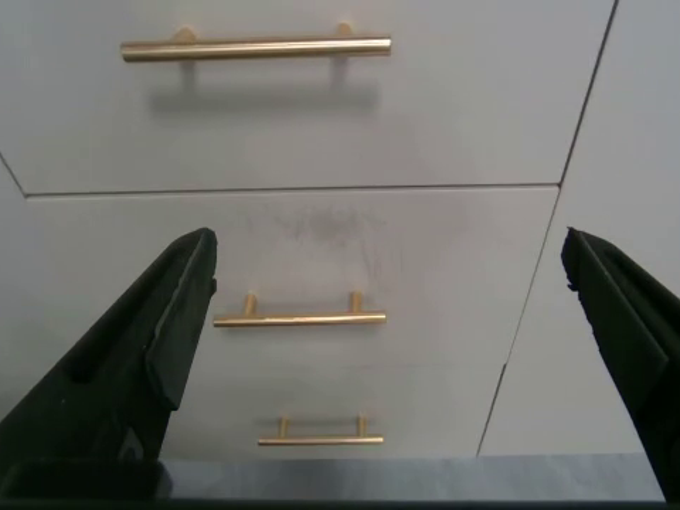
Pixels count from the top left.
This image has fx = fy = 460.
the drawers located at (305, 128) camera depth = 30.7 centimeters
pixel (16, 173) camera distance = 33.2 centimeters
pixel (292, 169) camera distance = 32.9 centimeters
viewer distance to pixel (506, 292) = 41.9 centimeters
